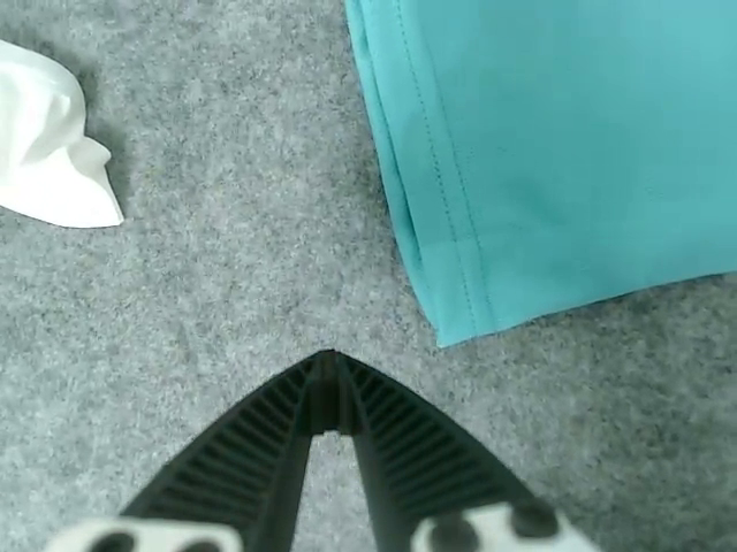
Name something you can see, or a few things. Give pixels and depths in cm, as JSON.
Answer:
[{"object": "teal shirt", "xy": [553, 151], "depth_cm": 16.9}, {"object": "white shirt", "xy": [52, 151], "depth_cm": 16.5}]

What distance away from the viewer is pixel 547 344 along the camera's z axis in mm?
182

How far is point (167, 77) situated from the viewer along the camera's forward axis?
7.07 inches

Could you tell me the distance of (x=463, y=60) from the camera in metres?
0.167

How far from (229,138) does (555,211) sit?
0.113m

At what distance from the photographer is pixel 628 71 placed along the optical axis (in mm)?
164

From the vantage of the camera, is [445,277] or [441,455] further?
[445,277]

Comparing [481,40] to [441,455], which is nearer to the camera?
[441,455]

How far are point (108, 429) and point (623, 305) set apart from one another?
19.5 centimetres

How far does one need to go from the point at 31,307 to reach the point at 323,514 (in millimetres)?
135

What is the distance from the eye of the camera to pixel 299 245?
0.604 feet

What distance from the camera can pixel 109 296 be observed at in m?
0.193

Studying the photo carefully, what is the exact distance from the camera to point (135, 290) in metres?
0.192

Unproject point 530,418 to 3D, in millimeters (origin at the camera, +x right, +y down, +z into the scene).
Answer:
(58, 50, 186)

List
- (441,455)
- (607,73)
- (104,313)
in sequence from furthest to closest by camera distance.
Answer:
(104,313) > (607,73) > (441,455)

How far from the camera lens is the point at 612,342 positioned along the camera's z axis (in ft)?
0.592

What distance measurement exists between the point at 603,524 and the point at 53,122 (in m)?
0.232

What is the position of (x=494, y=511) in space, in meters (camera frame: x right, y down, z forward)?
(0.019, 0.035, 0.078)
